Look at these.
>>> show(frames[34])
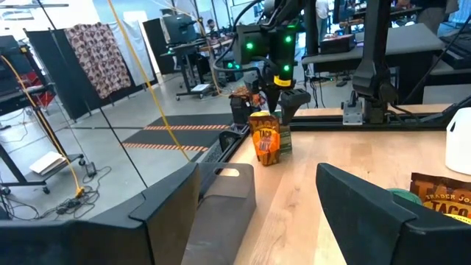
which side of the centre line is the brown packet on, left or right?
Right.

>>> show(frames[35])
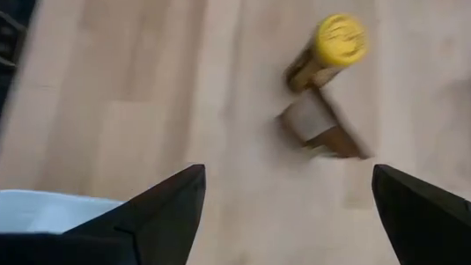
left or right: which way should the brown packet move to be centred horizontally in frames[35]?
Left.

